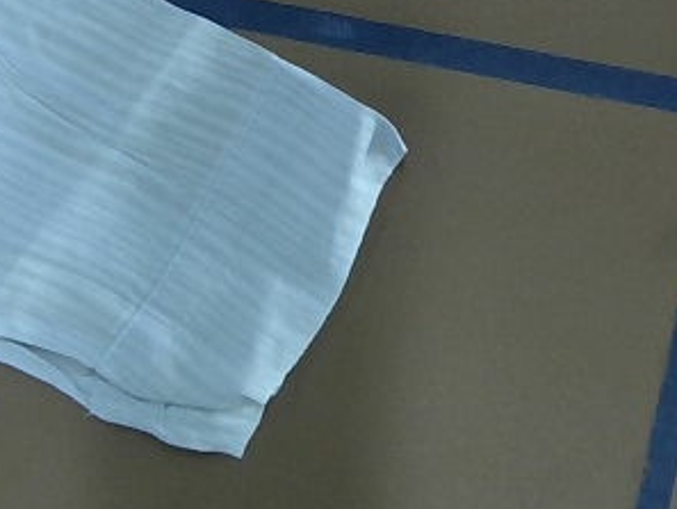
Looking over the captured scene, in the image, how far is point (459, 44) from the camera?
1.016ft

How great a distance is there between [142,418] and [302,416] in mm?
49

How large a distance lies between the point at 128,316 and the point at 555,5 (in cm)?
15.9

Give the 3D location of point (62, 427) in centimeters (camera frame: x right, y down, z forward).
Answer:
(-8.7, 5.5, 34.2)

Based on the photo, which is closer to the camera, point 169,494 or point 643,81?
point 643,81

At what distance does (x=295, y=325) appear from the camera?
32.0cm

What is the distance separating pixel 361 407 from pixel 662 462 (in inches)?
3.62

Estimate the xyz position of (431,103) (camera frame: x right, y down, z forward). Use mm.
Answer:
(28, -45, 314)

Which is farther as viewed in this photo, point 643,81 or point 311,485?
point 311,485

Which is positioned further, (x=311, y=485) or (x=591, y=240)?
(x=311, y=485)

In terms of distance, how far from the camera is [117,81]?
32.1 centimetres

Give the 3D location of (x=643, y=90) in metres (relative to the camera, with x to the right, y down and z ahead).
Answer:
(0.090, -0.048, 0.305)

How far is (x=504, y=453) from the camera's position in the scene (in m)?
0.324

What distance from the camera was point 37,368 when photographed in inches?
13.13

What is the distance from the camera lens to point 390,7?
1.020ft

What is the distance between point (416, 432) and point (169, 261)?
0.092m

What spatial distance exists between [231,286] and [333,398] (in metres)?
0.047

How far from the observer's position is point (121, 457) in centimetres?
34.0

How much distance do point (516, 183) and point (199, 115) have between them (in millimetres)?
98

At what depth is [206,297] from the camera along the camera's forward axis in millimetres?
323

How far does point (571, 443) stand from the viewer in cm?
32.2
